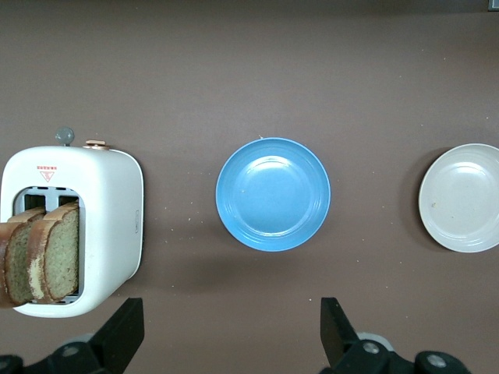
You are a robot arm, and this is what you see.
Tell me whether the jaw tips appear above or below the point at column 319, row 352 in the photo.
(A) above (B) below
(A)
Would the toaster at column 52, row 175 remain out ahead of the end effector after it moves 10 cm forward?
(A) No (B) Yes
(B)
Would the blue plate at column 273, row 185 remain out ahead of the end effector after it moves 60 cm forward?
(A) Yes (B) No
(B)
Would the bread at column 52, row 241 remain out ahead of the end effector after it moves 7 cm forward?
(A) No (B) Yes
(B)
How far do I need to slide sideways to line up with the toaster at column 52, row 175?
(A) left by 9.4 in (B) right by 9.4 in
(A)
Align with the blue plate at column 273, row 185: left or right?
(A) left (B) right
(B)
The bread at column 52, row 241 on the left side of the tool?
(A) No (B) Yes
(B)
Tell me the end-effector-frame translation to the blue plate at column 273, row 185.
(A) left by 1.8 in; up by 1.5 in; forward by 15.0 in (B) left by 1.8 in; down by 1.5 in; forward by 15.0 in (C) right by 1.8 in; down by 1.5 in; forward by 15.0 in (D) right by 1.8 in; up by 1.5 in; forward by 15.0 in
(D)
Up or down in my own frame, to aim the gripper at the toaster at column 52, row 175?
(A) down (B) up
(B)
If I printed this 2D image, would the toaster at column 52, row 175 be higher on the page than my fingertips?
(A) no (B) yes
(B)
